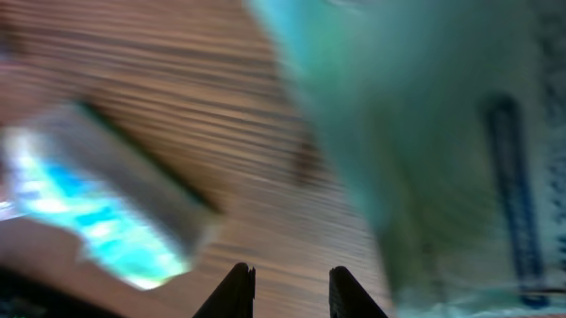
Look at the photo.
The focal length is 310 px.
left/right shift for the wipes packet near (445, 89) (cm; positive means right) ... 3
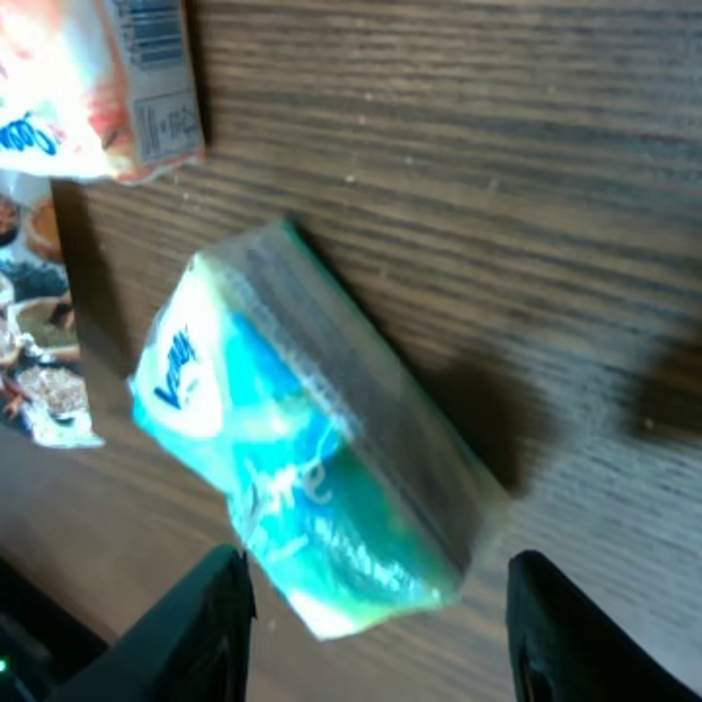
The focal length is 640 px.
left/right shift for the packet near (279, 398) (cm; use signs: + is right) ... -2
